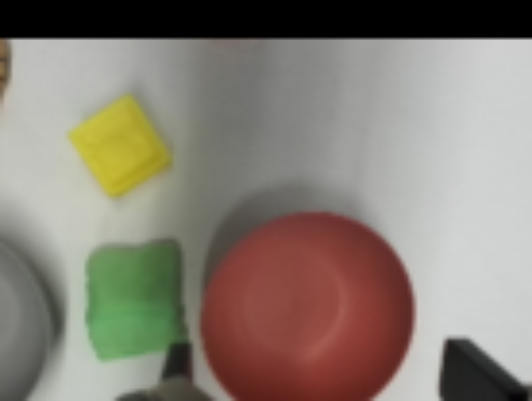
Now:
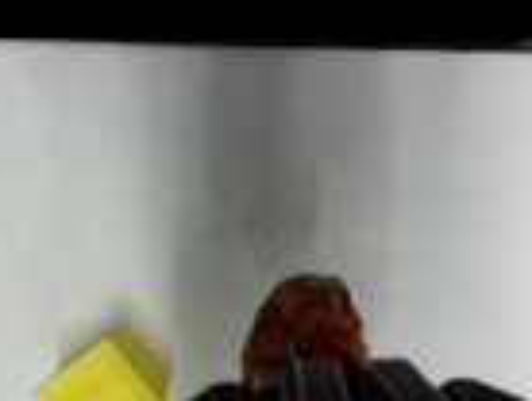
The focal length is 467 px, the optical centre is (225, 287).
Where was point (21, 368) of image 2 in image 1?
[49, 137]
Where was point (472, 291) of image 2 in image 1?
[419, 109]
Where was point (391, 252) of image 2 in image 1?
[358, 69]
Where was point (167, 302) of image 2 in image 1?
[174, 92]
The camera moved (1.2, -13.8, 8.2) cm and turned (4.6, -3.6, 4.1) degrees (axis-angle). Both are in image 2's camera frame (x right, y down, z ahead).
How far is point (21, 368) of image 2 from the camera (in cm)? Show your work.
In image 1: (49, 137)
Lens distortion: small
With the camera's turn undone = (49, 137) rotated by (-4.6, 3.6, -4.1) degrees = (77, 191)
Parallax in y = 191 - 368 = -177 px
Pixels from centre = 191 - 287 = -96 px
Depth = (focal length * move down - pixels from centre * move ahead) / parallax = (467 * (-13.8) - (-96) * 8.2) / (-177) = (-6444.6 - (-787.2)) / (-177) = -5657.4 / (-177) = 32.0 cm
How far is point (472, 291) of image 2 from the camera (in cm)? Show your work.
In image 1: (419, 109)
Lens distortion: small
With the camera's turn undone = (419, 109) rotated by (-4.6, 3.6, -4.1) degrees = (436, 132)
Parallax in y = 132 - 291 = -159 px
Pixels from centre = 132 - 287 = -155 px
Depth = (focal length * move down - pixels from centre * move ahead) / parallax = (467 * (-13.8) - (-155) * 8.2) / (-159) = (-6444.6 - (-1271)) / (-159) = -5173.6 / (-159) = 32.5 cm
